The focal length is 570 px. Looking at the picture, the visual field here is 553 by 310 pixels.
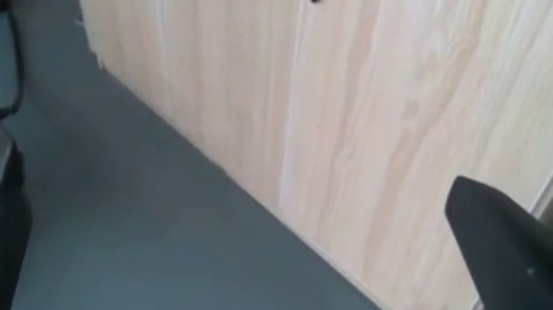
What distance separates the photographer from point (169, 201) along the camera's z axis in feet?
3.92

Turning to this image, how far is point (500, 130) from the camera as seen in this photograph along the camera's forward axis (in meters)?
0.72

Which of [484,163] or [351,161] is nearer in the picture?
[484,163]

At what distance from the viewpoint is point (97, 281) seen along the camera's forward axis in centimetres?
106.2

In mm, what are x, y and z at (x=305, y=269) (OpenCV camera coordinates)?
(58, 219, 1102)

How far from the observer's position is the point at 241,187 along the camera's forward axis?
1217mm

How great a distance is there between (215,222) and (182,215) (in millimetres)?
72

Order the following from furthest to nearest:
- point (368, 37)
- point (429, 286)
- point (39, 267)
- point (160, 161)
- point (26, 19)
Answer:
1. point (26, 19)
2. point (160, 161)
3. point (39, 267)
4. point (429, 286)
5. point (368, 37)

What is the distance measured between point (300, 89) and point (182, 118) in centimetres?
39.6

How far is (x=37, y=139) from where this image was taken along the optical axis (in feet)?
4.29

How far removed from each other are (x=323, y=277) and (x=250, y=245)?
0.504ft

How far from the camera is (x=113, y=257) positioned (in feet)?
3.60

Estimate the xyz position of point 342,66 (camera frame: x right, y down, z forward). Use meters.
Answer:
(0.091, -0.122, 0.851)

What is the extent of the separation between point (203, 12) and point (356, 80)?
0.33 meters

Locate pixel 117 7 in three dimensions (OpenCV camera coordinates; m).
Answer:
(-0.342, -0.317, 1.239)

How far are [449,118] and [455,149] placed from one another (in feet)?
0.14

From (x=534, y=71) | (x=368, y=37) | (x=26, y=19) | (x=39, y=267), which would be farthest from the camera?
(x=26, y=19)

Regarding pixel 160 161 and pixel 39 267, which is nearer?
pixel 39 267

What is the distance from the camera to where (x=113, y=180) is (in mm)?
1228

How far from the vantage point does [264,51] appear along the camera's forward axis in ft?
3.13

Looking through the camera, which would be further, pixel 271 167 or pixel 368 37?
pixel 271 167

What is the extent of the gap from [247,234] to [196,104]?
0.933 feet

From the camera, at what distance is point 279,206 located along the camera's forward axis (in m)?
1.12
